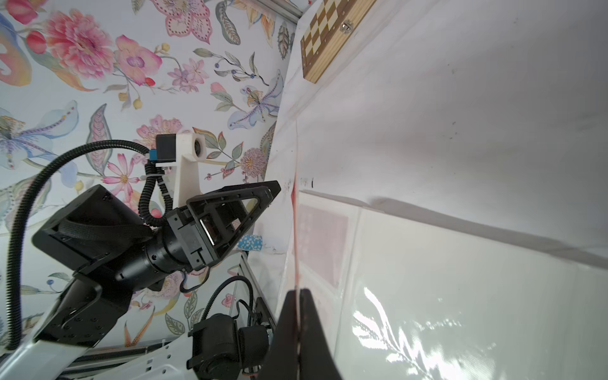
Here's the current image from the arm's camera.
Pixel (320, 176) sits 39cm from the camera.
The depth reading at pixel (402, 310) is 21cm.
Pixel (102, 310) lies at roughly 22cm from the camera.
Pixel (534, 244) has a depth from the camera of 15cm.
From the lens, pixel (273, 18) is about 67cm away.
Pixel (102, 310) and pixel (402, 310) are 31cm apart.
